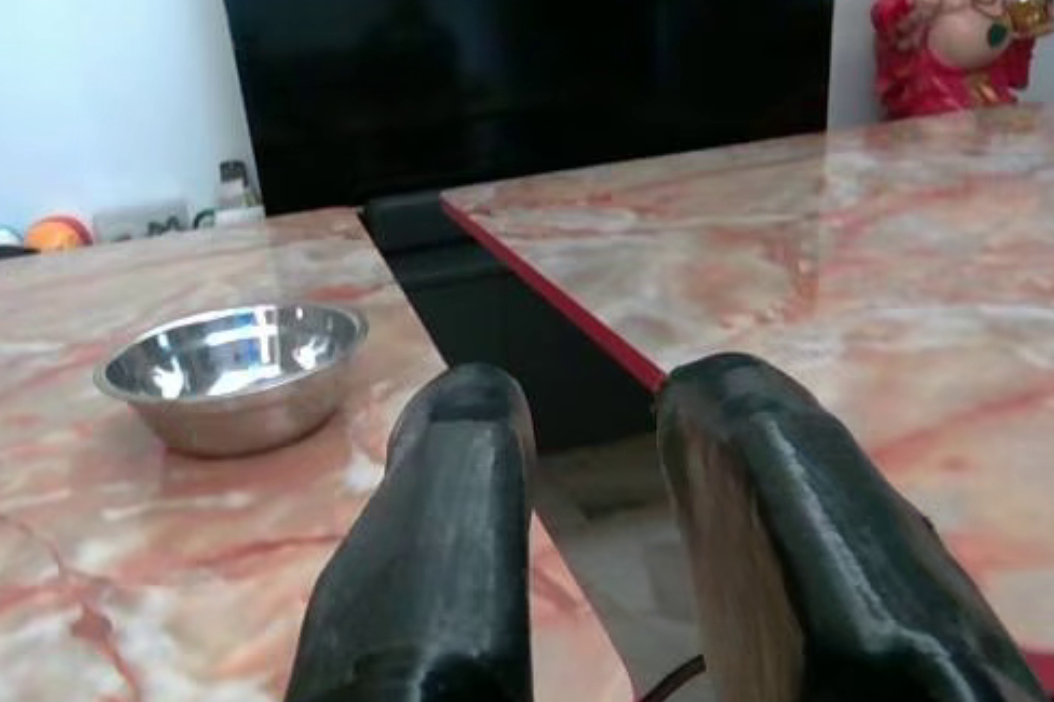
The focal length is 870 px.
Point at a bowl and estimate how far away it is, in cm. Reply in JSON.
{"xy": [234, 370], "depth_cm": 47.8}
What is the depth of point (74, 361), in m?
0.57
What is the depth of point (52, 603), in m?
0.32
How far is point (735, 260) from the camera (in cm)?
60.0
